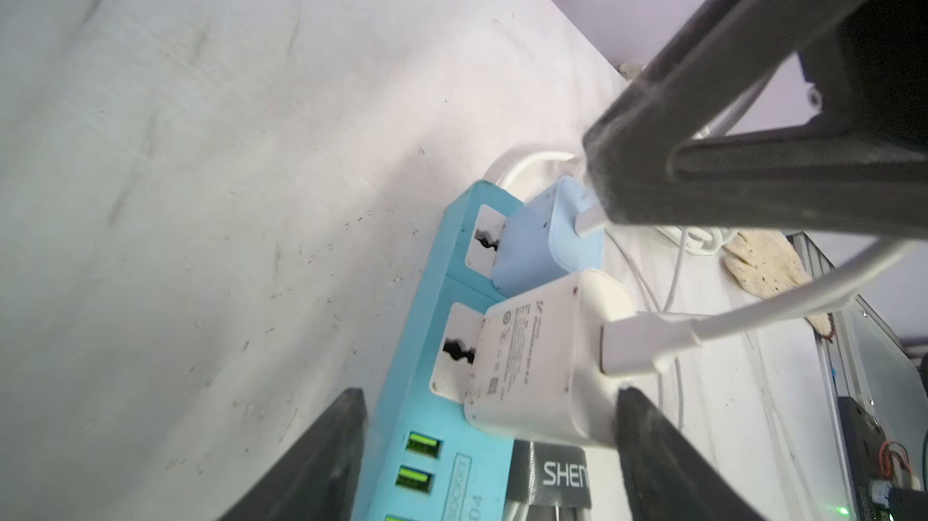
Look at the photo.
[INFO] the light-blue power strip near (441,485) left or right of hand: Left
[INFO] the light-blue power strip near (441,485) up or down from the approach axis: Down
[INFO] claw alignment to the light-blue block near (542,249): 2.0 cm to the right / 0.4 cm up
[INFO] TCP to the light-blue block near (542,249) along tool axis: 6.7 cm
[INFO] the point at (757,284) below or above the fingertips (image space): Above
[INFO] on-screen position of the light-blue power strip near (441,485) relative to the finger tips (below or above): Below
